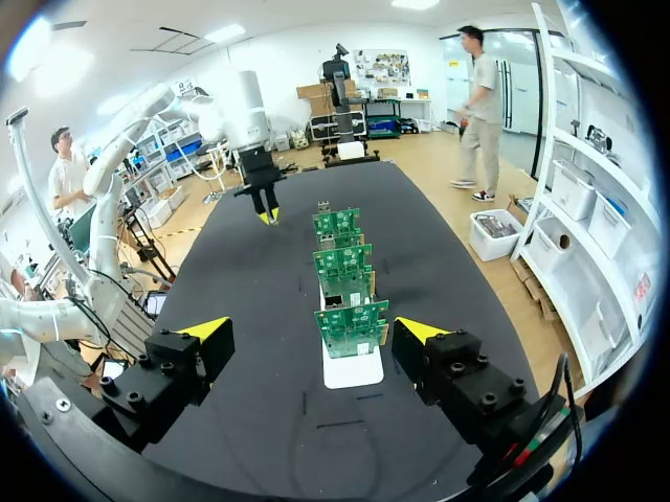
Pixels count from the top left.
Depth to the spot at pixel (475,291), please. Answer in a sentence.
From where the picture was taken, the spot at pixel (475,291) is about 30.9 centimetres away.
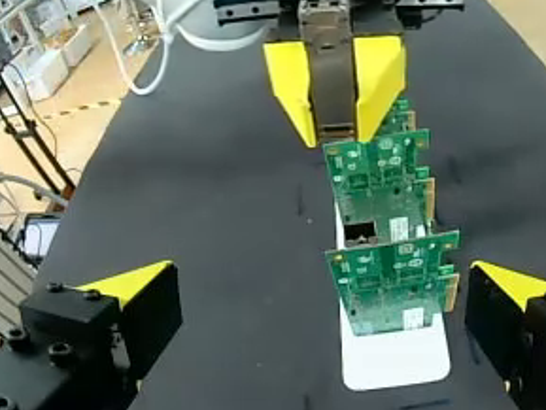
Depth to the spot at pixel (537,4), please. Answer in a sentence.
From where the picture was taken, the spot at pixel (537,4) is about 183.2 centimetres away.
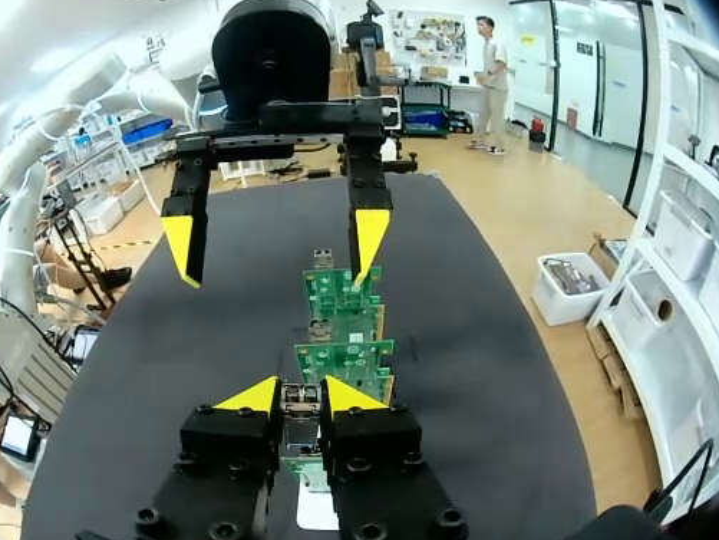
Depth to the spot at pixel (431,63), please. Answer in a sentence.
From where the picture was taken, the spot at pixel (431,63) is about 352.0 centimetres away.
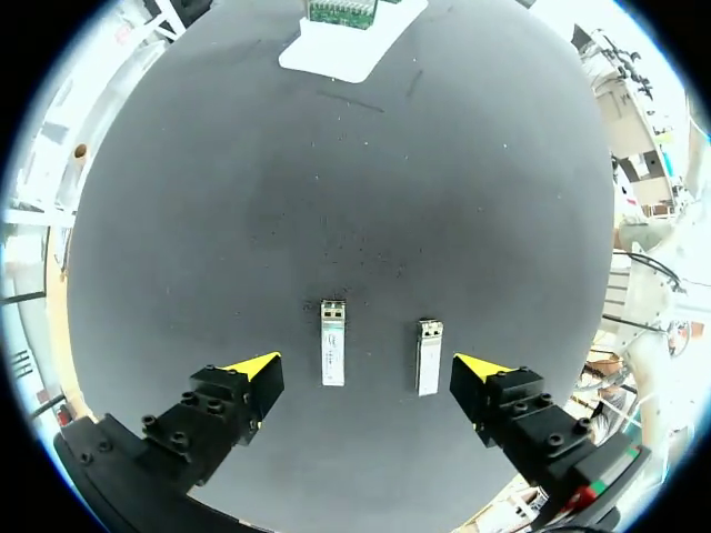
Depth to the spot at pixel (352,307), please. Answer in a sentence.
From where the picture was taken, the spot at pixel (352,307) is about 14.8 centimetres away.
